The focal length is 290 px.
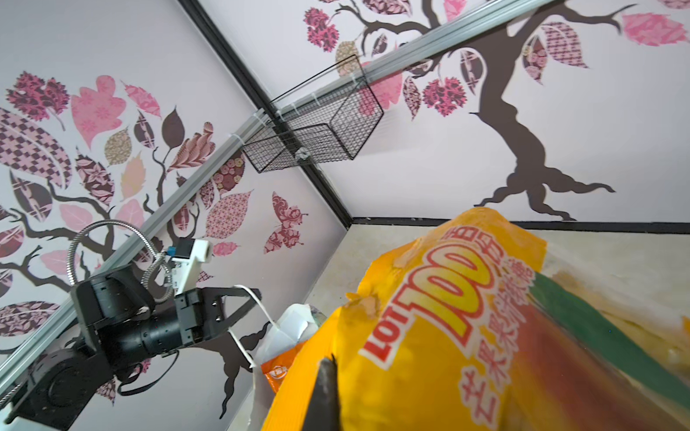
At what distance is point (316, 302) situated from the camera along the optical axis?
2.807 ft

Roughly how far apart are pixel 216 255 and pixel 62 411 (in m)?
0.458

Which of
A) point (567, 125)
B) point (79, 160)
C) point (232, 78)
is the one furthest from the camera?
point (232, 78)

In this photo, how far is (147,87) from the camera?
658mm

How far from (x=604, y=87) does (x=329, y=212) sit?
2.490 ft

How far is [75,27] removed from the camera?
0.570m

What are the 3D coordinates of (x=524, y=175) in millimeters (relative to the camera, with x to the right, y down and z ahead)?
(373, -79, 621)

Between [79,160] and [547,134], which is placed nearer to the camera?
[547,134]

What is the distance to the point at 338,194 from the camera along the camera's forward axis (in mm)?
1020

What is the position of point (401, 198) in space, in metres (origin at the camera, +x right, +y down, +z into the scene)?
(0.163, -0.047, 0.864)

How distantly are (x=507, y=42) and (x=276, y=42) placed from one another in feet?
1.610

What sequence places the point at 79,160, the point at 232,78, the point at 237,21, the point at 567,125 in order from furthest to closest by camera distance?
the point at 232,78 > the point at 237,21 > the point at 79,160 > the point at 567,125

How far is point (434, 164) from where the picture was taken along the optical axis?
720 mm

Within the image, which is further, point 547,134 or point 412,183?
point 412,183

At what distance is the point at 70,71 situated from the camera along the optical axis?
568mm

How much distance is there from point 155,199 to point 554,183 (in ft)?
2.831

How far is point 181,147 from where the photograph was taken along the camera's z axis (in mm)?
709

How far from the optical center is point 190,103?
72.3 cm

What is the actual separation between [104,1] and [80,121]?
0.251m

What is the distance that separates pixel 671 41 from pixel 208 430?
1126 mm

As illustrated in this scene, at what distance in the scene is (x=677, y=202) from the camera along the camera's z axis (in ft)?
1.661

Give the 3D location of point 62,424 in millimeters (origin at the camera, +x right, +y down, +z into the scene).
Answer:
(-318, 220, 331)

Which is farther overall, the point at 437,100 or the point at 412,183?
the point at 412,183
